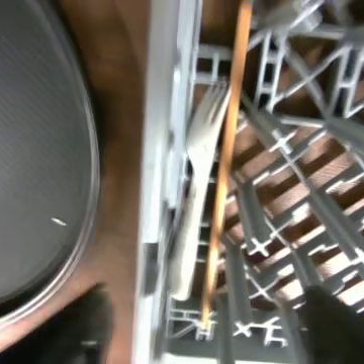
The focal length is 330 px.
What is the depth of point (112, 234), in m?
0.267
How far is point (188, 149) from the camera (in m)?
0.220
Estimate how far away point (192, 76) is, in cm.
20.5
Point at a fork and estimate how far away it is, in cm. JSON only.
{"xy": [200, 172], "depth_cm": 22.1}
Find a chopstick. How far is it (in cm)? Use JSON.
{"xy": [225, 152], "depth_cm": 21.9}
